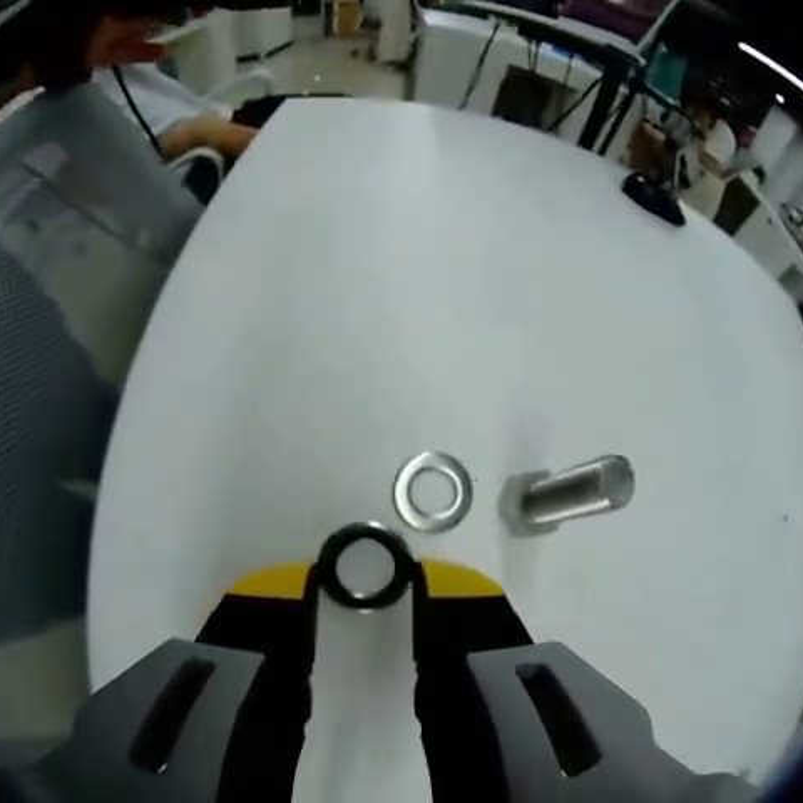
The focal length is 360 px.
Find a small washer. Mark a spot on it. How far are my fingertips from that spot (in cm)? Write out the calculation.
Where the fingertips would meet: pixel (366, 569), depth ~ 12.5 cm
Small washer: pixel (439, 464), depth ~ 15.7 cm
Forward = object depth - fingertip depth = 15.7 - 12.5 = 3.2 cm
Right of the fingertips ~ 3.4 cm
Down from the fingertips ~ -3.6 cm
Distance = sqrt(forward**2 + right**2 + down**2) = sqrt(3.2**2 + 3.4**2 + (-3.6)**2) = 5.9 cm
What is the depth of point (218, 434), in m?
0.16
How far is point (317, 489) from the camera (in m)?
0.15
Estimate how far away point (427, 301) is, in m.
0.19
